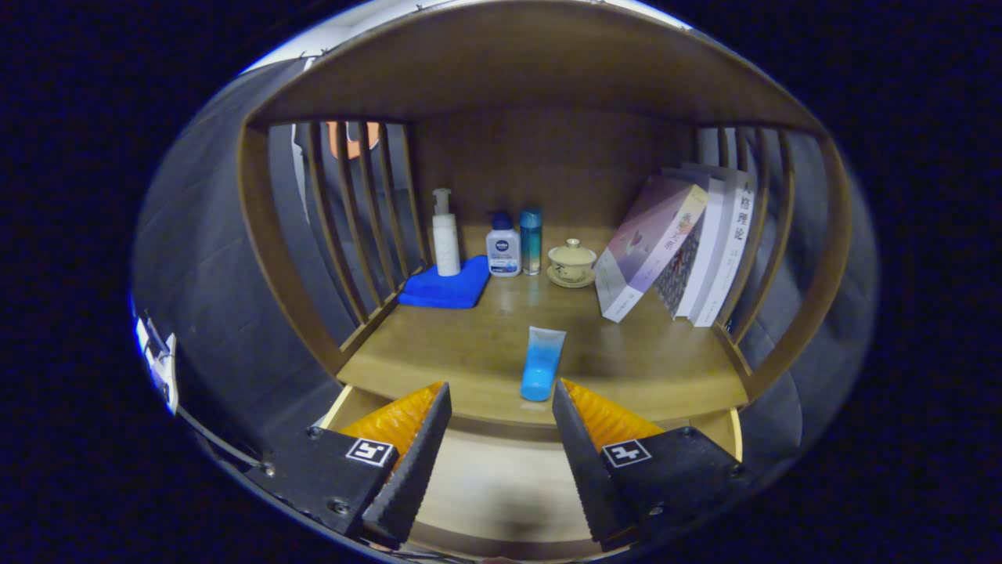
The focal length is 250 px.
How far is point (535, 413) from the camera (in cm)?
21.2
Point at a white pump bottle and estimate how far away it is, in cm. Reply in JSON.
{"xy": [445, 234], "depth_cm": 43.4}
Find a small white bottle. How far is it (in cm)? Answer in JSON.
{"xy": [502, 246], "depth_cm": 42.9}
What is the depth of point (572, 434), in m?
0.09
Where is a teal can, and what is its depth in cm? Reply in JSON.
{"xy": [532, 239], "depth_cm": 43.1}
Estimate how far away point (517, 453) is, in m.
0.26
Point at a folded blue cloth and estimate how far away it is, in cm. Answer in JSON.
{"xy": [447, 289], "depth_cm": 39.3}
